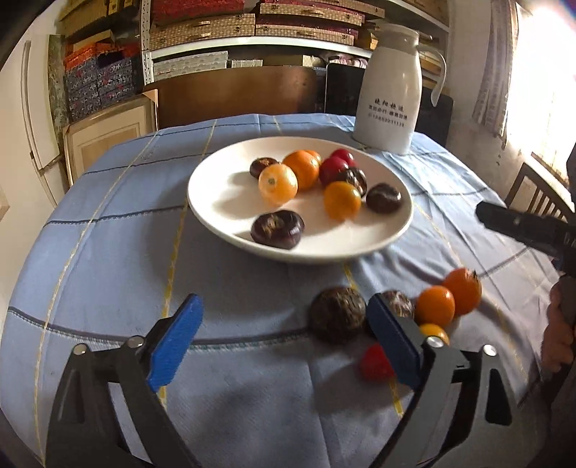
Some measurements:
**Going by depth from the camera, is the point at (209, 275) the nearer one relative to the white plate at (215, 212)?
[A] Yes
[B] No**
[A] Yes

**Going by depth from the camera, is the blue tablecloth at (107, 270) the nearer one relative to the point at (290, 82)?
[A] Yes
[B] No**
[A] Yes

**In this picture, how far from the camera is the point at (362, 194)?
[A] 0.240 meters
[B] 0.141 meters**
[A] 0.240 meters

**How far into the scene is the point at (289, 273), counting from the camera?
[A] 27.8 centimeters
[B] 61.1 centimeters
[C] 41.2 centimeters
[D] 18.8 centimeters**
[D] 18.8 centimeters

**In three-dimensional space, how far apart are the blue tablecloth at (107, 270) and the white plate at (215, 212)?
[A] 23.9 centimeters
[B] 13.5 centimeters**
[B] 13.5 centimeters

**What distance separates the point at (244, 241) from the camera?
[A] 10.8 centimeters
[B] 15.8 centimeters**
[B] 15.8 centimeters

